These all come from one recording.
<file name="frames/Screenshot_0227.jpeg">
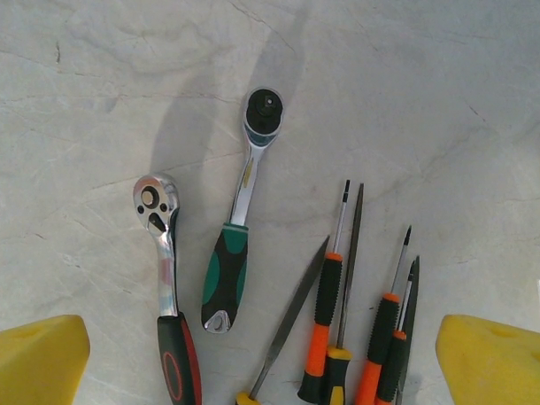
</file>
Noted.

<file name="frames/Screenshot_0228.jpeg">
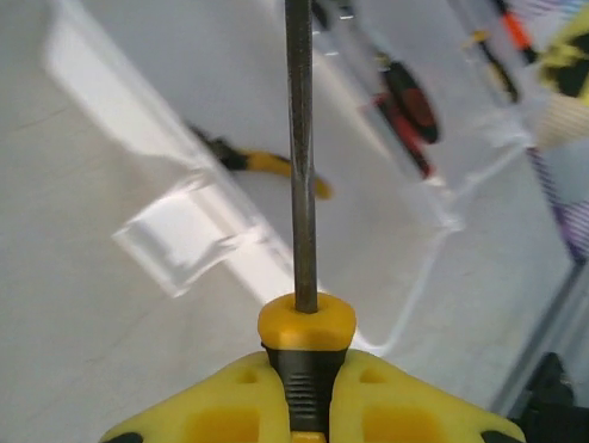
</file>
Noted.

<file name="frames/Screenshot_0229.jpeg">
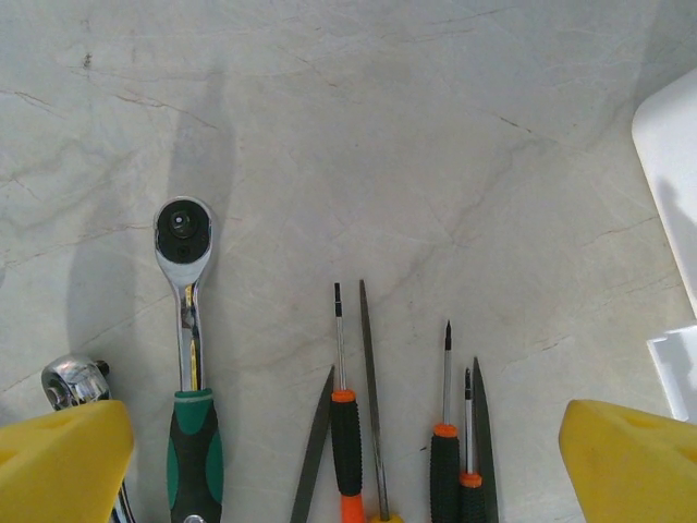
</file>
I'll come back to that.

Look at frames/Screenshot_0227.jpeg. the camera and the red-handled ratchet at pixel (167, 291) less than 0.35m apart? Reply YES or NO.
YES.
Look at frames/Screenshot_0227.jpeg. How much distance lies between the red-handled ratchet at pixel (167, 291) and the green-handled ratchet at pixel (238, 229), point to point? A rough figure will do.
0.06m.
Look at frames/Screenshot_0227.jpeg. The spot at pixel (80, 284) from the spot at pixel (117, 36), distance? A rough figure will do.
0.15m.
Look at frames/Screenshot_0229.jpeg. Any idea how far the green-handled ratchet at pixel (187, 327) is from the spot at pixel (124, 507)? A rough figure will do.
0.08m.
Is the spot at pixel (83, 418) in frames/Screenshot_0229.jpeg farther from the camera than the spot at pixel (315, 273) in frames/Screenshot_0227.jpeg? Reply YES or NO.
NO.
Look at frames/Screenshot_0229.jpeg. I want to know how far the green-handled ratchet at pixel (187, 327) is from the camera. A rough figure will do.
0.20m.
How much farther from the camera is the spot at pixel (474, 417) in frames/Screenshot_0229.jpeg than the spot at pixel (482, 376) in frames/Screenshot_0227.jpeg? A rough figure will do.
0.13m.
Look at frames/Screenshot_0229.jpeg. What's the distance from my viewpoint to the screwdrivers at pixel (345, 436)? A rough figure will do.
0.20m.
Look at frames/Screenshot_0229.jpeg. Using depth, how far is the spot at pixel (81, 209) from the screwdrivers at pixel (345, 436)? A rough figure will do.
0.16m.
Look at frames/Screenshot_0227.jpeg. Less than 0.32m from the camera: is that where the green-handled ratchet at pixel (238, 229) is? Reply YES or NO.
YES.
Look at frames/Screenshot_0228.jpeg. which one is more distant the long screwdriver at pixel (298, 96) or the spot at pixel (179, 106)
The spot at pixel (179, 106).
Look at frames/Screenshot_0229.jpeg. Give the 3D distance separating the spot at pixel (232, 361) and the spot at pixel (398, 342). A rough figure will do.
0.08m.
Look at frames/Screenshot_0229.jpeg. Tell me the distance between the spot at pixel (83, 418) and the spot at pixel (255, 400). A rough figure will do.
0.13m.
